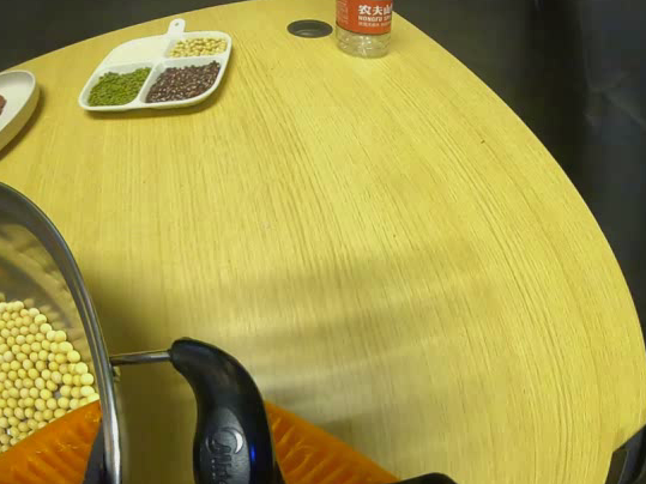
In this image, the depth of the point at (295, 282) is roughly twenty-three centimetres.
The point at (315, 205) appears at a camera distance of twenty-seven centimetres.
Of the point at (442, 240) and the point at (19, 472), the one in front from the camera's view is the point at (19, 472).
